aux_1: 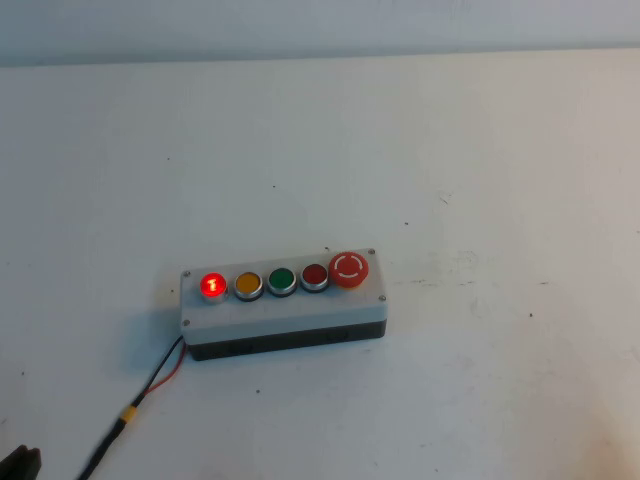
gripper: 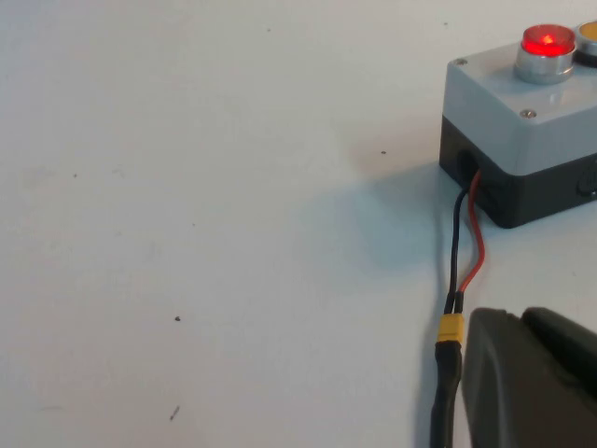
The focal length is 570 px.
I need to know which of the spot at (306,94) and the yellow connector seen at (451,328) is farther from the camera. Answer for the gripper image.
The spot at (306,94).
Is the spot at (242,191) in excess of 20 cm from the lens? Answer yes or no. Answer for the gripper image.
Yes.
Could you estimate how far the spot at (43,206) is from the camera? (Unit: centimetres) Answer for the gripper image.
40.6 cm.
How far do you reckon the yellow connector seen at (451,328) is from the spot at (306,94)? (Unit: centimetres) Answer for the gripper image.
24.8 cm.
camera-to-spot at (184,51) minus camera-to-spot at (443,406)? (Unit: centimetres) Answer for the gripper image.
31.3 cm.
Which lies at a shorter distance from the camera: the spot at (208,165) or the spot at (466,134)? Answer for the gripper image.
The spot at (466,134).
